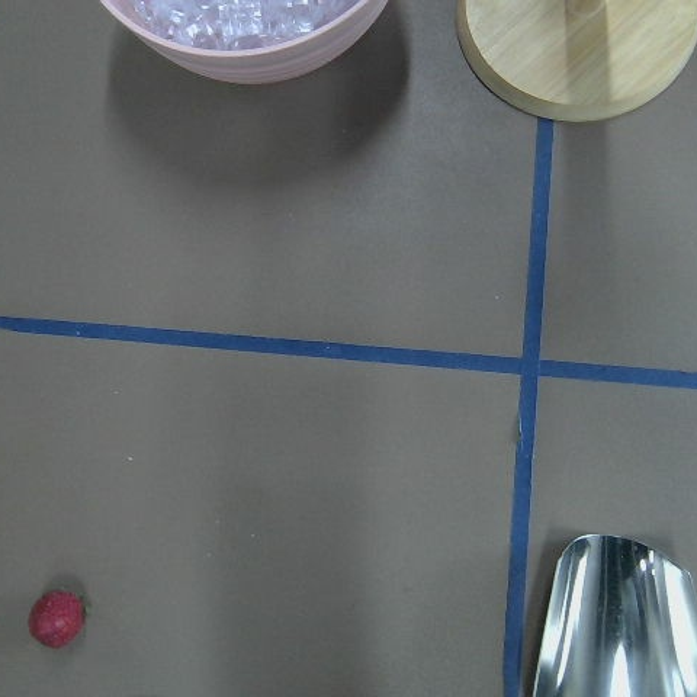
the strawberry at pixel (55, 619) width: 1.3 inches
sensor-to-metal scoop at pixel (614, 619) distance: 14.4 inches
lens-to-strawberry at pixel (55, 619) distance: 15.3 inches
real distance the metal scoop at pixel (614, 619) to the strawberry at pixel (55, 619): 12.4 inches
